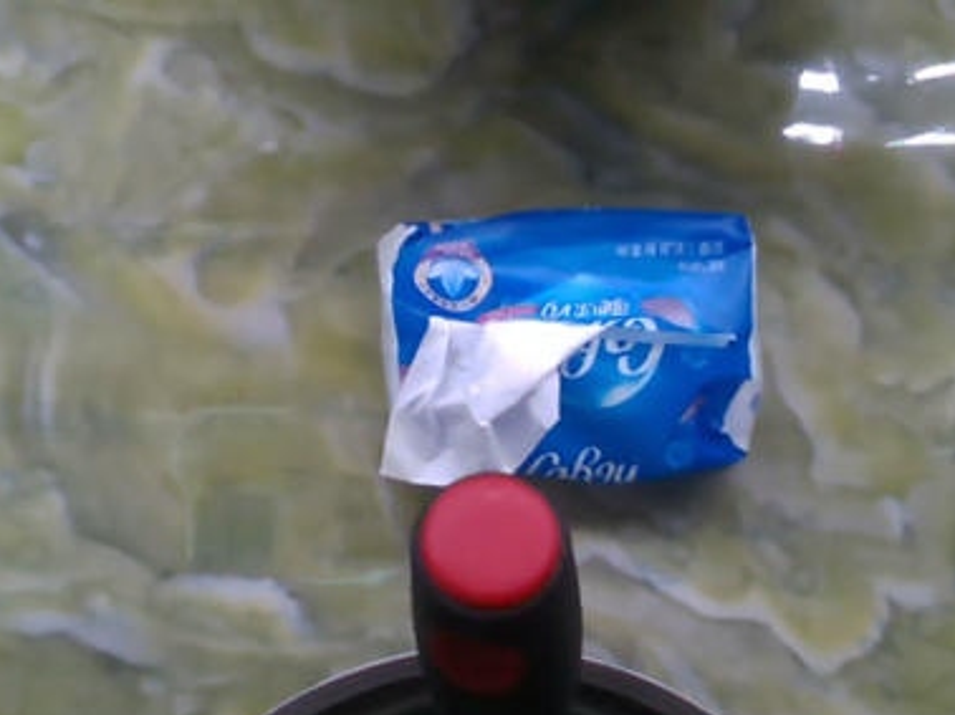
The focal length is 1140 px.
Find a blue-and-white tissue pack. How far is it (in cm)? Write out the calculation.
Pixel: (574, 362)
Edges: (386, 348), (757, 343)
Apparent size = √((757 - 386)² + (348 - 343)²) = 371 px
True size ≈ 14.1 cm
Depth = focal length × true size / apparent size = 1140 × 14.1 / 371 = 43.3 cm
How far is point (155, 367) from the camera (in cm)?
46.5
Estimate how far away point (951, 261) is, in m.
0.486
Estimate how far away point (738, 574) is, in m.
0.470
